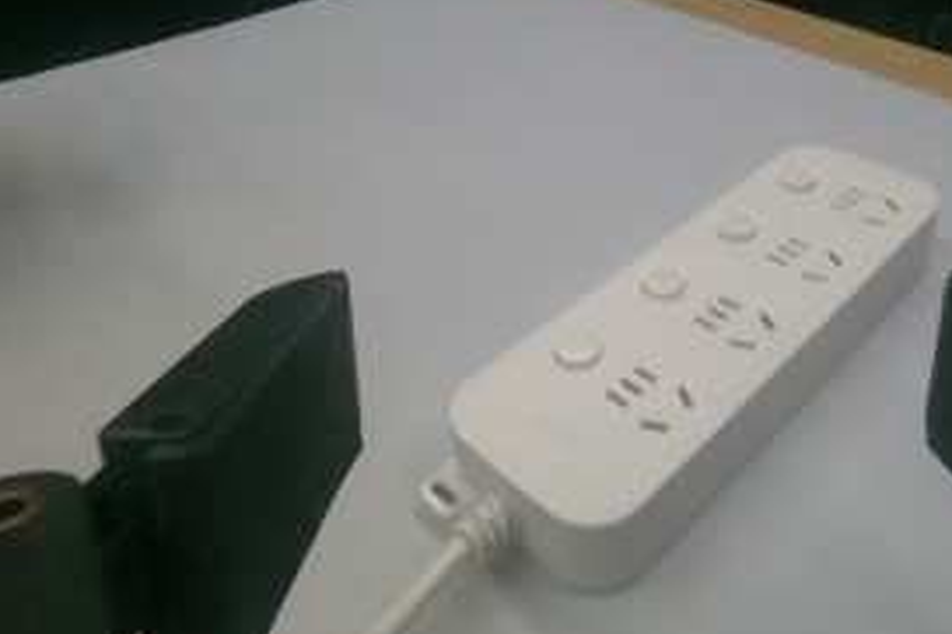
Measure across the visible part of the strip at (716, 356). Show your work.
Actual size ~ 7.2 cm
Edge pixels: (627, 267), (783, 423)
Apparent size = sqrt((783 - 627)**2 + (423 - 267)**2) = 221 px
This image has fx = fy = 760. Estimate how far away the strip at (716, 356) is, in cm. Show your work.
Distance = focal length * actual size / apparent size = 760 * 7.2 / 221 = 24.8 cm
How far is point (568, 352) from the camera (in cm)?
23.3
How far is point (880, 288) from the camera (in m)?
0.27
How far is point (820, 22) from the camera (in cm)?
56.2
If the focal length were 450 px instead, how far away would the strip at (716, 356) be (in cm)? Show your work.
Distance = focal length * actual size / apparent size = 450 * 7.2 / 221 = 14.7 cm
